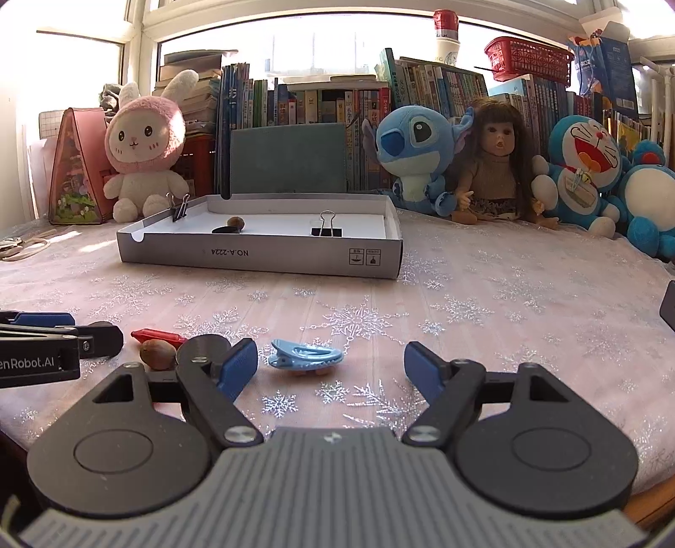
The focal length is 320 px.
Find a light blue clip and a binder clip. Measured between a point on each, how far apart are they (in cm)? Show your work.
Light blue clip: at (291, 356), depth ≈ 15.5 cm
Binder clip: at (179, 210), depth ≈ 40.6 cm
Gap across the image ≈ 23.6 cm
Depth gap = 40.6 - 15.5 = 25.1 cm
Straight-line distance = sqrt(gap across the image^2 + depth gap^2) = sqrt(23.6^2 + 25.1^2) = 34.5 cm
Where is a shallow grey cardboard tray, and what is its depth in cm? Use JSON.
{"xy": [308, 253], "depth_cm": 26.7}
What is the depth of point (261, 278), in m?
0.27
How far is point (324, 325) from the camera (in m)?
0.20
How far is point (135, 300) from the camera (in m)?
0.23
